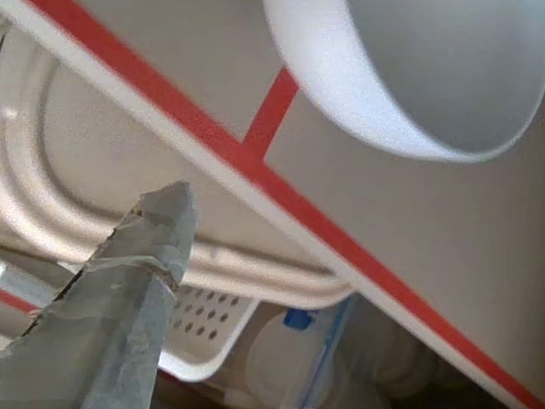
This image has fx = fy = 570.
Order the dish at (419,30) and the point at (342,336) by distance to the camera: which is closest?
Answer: dish at (419,30)
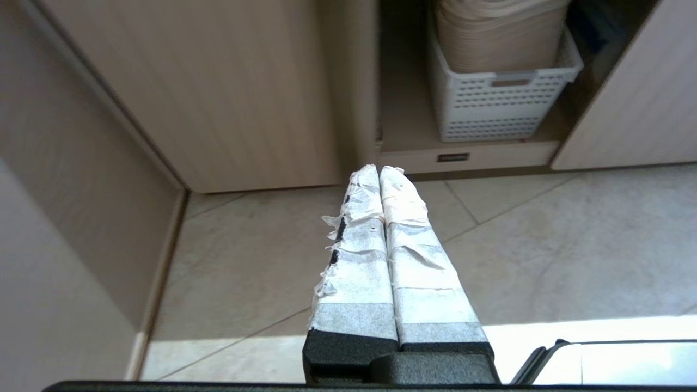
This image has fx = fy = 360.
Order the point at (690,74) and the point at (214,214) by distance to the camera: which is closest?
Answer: point at (690,74)
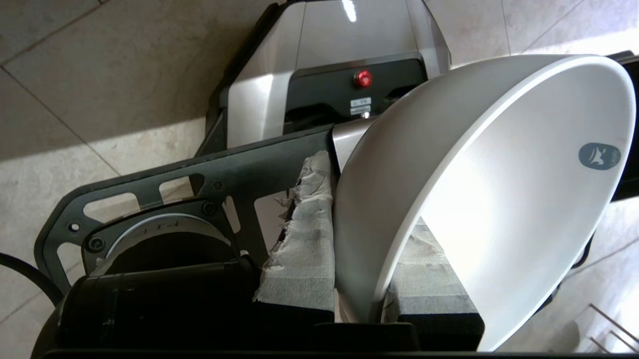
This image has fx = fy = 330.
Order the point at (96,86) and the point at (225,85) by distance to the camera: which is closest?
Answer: point at (225,85)
